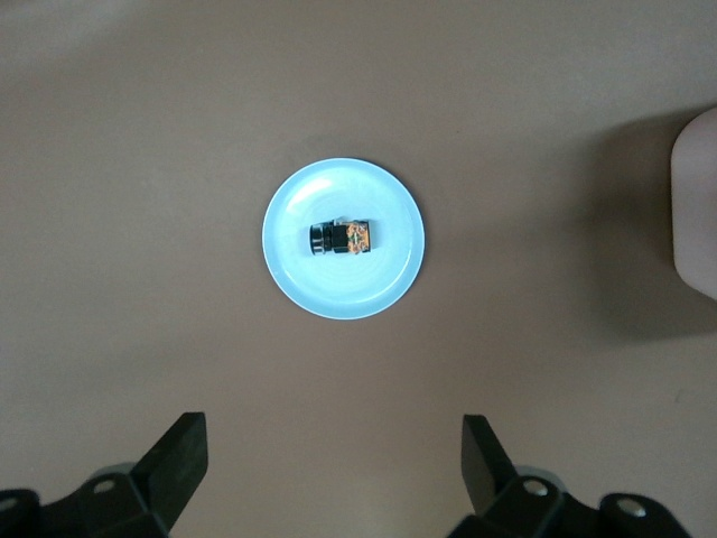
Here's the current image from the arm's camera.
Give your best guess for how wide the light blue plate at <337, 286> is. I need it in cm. around 18.4cm
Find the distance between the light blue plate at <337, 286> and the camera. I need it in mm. around 516mm
